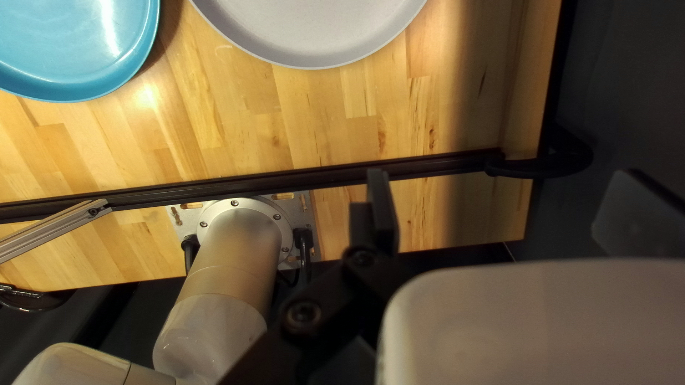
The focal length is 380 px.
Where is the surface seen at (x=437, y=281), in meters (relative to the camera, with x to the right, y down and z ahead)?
(0.020, 0.018, 0.076)

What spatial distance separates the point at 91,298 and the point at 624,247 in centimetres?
89.4

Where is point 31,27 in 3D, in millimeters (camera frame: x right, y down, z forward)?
(-304, -162, 373)

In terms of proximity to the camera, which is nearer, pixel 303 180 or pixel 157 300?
pixel 303 180

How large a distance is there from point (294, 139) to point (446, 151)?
18.3 centimetres

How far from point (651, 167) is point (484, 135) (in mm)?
174

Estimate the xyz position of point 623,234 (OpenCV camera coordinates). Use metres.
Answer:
(0.100, 0.015, 0.133)

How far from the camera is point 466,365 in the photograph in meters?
0.062

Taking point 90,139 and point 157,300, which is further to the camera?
point 157,300

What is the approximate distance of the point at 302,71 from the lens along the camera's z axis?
1.328ft

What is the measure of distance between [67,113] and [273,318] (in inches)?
12.76

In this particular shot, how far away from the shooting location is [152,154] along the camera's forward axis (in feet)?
1.486

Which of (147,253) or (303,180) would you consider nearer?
(303,180)

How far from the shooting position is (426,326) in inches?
2.66

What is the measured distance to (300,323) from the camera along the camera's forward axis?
0.295 feet

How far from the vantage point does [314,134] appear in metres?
0.443

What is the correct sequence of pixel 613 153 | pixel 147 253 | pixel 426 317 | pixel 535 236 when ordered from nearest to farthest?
1. pixel 426 317
2. pixel 613 153
3. pixel 147 253
4. pixel 535 236

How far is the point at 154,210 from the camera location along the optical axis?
49.4cm

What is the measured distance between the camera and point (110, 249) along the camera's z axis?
529 millimetres

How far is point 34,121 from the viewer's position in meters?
0.428

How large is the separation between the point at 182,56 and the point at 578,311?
1.370 ft

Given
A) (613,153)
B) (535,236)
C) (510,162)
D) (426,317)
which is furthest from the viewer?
(535,236)

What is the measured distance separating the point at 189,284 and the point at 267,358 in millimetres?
328
